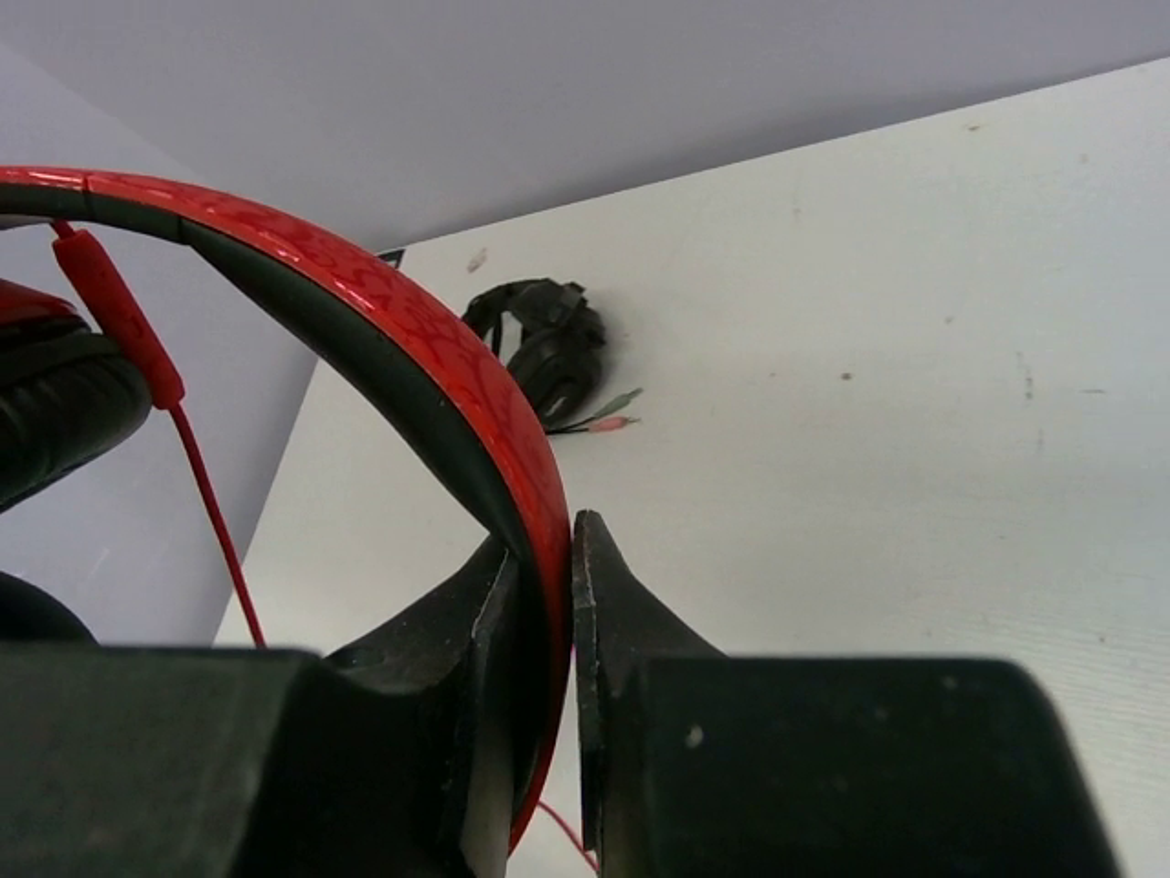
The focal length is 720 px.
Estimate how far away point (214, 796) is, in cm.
2.9
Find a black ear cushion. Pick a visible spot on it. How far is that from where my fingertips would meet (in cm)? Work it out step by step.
Where the fingertips would meet: at (554, 529), depth ≈ 14.9 cm
Black ear cushion: at (66, 410), depth ≈ 12.6 cm
Ahead = object depth - fingertip depth = 12.6 - 14.9 = -2.3 cm
Right of the fingertips ≈ -8.6 cm
Down from the fingertips ≈ -2.4 cm
Straight-line distance = √(ahead² + right² + down²) = √((-2.3)² + (-8.6)² + (-2.4)²) = 9.2 cm
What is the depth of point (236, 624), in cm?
84.3
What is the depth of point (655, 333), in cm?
61.9
